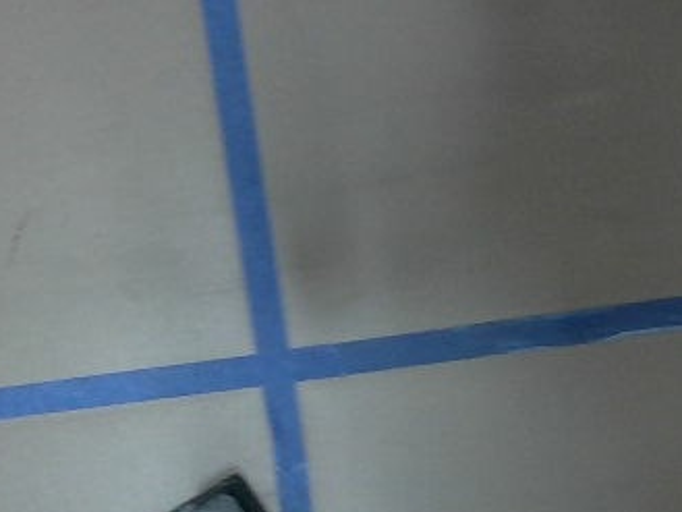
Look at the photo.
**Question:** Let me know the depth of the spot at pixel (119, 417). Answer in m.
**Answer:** I'd say 0.293 metres.

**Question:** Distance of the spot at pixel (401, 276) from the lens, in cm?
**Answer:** It's roughly 28.4 centimetres from the lens.

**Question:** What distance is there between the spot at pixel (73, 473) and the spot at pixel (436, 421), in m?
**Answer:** Roughly 0.115 metres in a straight line.

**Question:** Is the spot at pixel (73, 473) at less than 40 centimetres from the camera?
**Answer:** yes

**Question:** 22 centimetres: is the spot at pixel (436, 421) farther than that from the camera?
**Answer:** yes

